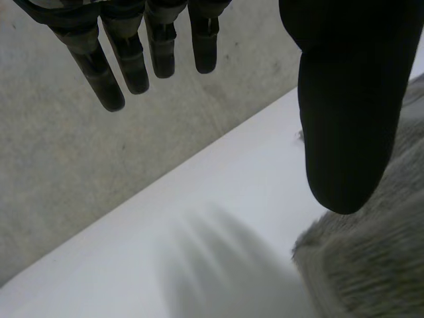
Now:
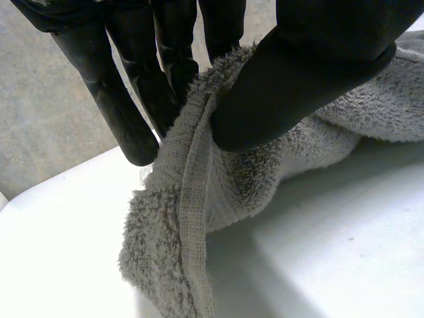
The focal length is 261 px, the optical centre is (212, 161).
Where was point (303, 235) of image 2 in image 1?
out of view
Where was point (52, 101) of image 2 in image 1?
[33, 170]
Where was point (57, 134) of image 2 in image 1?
[43, 206]
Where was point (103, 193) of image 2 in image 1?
[100, 289]
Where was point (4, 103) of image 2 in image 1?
out of view
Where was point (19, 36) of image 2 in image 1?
out of view
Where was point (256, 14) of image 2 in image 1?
[251, 41]
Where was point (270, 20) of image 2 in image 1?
[267, 44]
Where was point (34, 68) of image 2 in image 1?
[9, 136]
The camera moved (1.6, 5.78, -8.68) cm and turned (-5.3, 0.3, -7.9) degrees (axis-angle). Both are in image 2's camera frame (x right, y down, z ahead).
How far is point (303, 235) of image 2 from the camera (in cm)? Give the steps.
Match in image 1: out of view, so can't triangulate
Estimated depth ≈ 17.8 cm
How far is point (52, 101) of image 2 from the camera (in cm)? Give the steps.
Match in image 1: (33, 170)
Lens distortion: small
With the camera's turn undone = (33, 170) rotated by (5.3, -0.3, 7.9) degrees = (32, 121)
Disparity in x = 32 - 52 = -20 px
Pixels from centre = 32 - 212 = -180 px
Depth = (focal length · move right - pixels from centre · move ahead) / disparity = (261 · 1.6 - (-180) · (-8.68)) / (-20) = (417.6 - 1562.4) / (-20) = -1144.8 / (-20) = 57.2 cm
